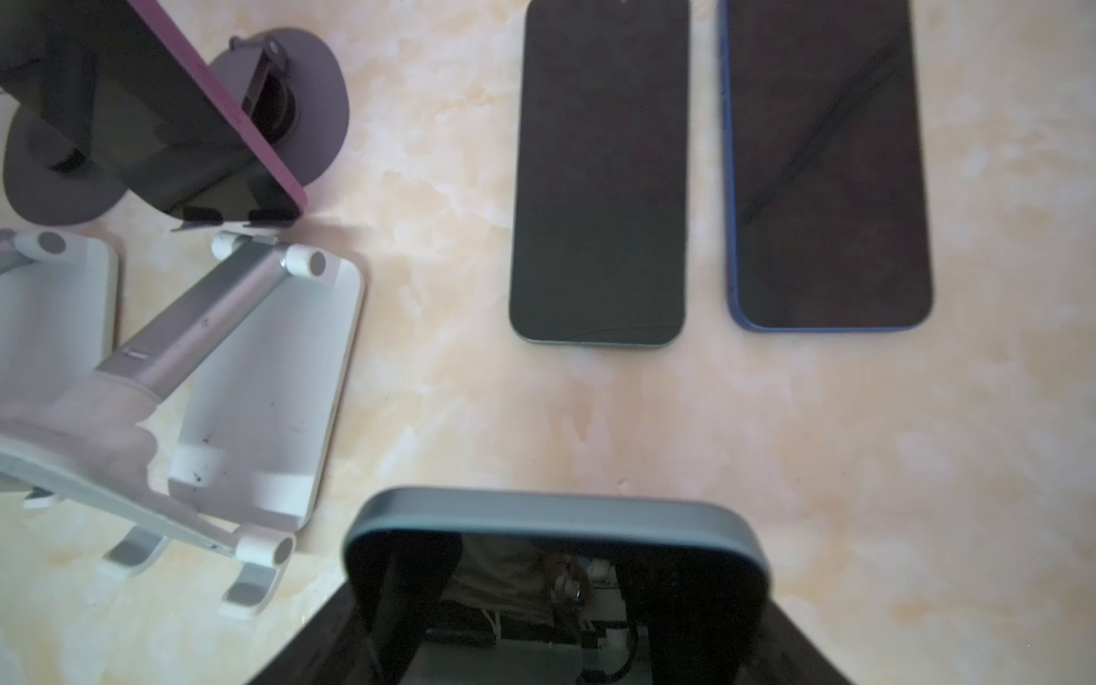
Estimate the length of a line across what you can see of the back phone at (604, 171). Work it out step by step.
True size ≈ 6.9 cm
Opposite edges: (517, 169), (685, 173)
Size in the image = √((685 - 517)² + (173 - 169)²) = 168 px
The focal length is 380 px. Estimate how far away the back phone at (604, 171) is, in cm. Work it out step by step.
Distance = focal length · true size / size in the image = 380 · 6.9 / 168 = 15.6 cm
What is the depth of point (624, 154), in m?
0.158
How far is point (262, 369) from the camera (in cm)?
16.9
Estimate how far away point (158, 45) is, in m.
0.107
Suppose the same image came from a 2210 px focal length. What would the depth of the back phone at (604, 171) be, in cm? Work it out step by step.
Distance = focal length · true size / size in the image = 2210 · 6.9 / 168 = 90.8 cm
